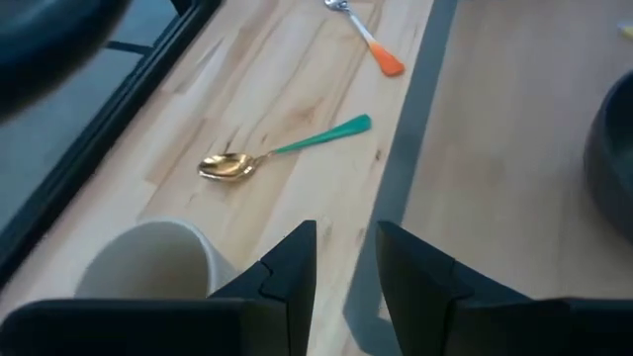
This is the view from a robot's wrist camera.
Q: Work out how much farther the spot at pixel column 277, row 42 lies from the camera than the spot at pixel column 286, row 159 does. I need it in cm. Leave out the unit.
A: 8.9
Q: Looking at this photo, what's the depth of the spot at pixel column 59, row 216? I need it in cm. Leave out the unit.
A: 33.9
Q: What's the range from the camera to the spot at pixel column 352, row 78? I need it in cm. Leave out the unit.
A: 34.4
